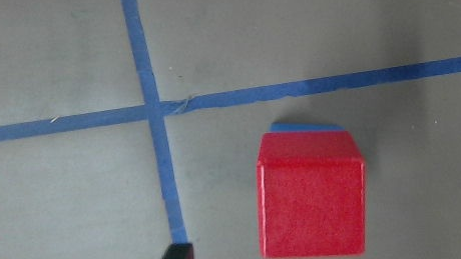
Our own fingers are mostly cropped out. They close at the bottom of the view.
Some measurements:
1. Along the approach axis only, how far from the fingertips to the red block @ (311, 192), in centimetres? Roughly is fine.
roughly 5 centimetres
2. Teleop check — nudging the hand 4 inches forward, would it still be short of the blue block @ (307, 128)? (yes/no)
yes
